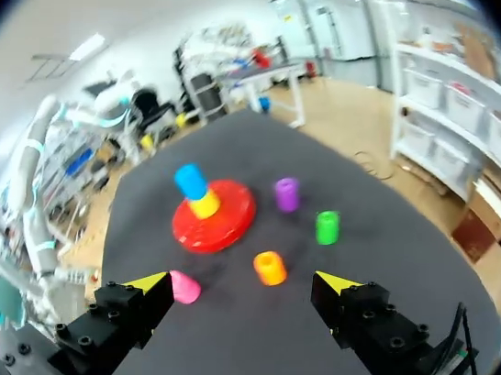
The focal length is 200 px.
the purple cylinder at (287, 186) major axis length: 6.2 cm
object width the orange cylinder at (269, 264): 3.8 cm
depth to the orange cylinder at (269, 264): 24.9 cm
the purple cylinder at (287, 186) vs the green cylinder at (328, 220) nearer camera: the green cylinder
